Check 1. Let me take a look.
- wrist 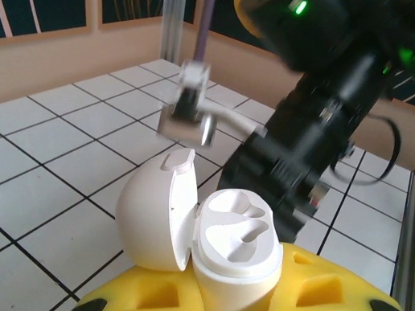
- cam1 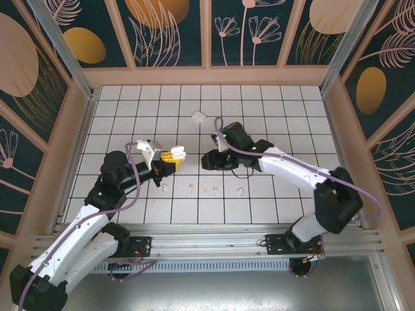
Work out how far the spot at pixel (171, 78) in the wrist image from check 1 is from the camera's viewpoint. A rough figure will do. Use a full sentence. The spot at pixel (171, 78) in the wrist image from check 1 appears at a camera distance of 32 inches.
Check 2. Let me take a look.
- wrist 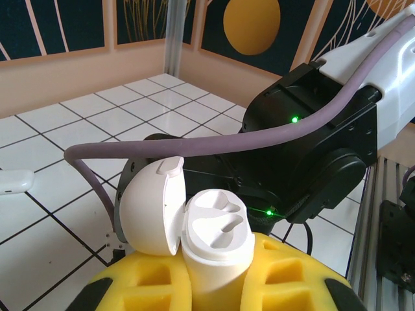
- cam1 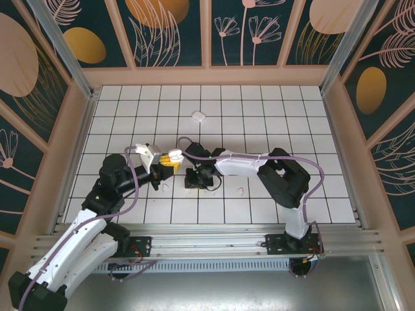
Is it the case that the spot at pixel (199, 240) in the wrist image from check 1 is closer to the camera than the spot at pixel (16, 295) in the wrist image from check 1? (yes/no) yes
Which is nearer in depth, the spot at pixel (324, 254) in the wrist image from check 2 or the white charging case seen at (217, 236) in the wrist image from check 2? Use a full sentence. Between the white charging case seen at (217, 236) in the wrist image from check 2 and the spot at pixel (324, 254) in the wrist image from check 2, the nearer to the camera turns out to be the white charging case seen at (217, 236) in the wrist image from check 2.
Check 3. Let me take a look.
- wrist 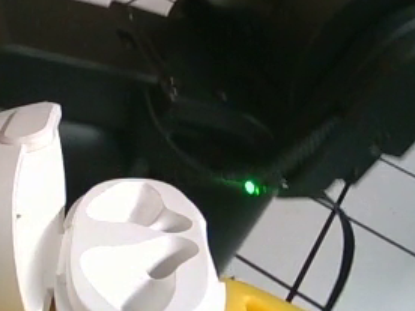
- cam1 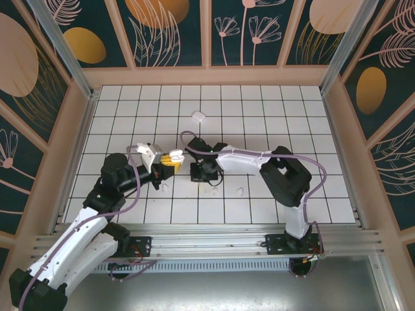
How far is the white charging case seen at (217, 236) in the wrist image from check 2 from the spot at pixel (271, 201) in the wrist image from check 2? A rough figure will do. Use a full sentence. The segment joining the white charging case seen at (217, 236) in the wrist image from check 2 and the spot at pixel (271, 201) in the wrist image from check 2 has a length of 4 inches.
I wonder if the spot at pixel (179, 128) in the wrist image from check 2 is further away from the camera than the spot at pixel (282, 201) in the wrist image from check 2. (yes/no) yes
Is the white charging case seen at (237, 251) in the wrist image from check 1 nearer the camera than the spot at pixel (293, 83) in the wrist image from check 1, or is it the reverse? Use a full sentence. For the white charging case seen at (237, 251) in the wrist image from check 1 versus the spot at pixel (293, 83) in the wrist image from check 1, closer to the camera is the white charging case seen at (237, 251) in the wrist image from check 1.
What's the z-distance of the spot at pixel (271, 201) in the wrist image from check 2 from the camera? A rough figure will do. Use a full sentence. Relative to the camera, the spot at pixel (271, 201) in the wrist image from check 2 sits at a depth of 7 inches.
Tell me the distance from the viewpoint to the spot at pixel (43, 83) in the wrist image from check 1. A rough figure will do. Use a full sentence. Relative to the camera, the spot at pixel (43, 83) in the wrist image from check 1 sits at a depth of 26 inches.
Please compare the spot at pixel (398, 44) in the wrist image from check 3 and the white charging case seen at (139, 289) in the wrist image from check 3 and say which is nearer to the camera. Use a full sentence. Depth-wise, of the spot at pixel (398, 44) in the wrist image from check 3 and the white charging case seen at (139, 289) in the wrist image from check 3, the nearer is the white charging case seen at (139, 289) in the wrist image from check 3.
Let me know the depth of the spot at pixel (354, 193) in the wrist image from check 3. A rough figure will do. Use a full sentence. The spot at pixel (354, 193) in the wrist image from check 3 sits 21 inches from the camera.
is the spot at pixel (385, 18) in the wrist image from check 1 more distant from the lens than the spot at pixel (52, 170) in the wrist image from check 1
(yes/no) no
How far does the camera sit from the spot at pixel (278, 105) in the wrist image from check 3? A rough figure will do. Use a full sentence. The spot at pixel (278, 105) in the wrist image from check 3 lies at roughly 6 inches from the camera.
